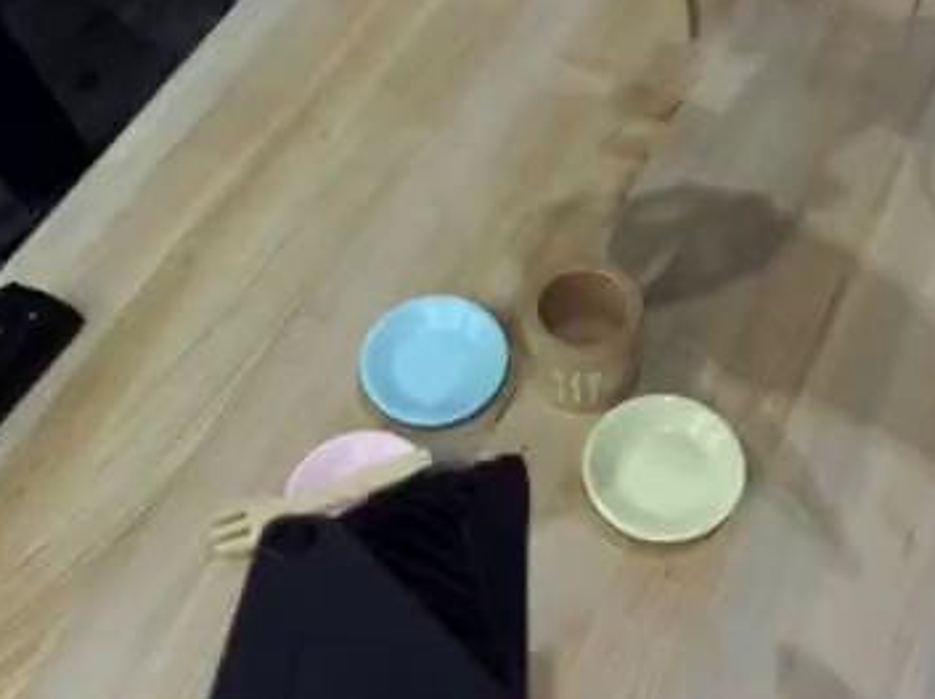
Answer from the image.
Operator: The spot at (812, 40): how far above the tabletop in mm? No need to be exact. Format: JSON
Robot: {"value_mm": 0}
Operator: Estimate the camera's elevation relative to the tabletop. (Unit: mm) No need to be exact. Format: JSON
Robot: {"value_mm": 453}
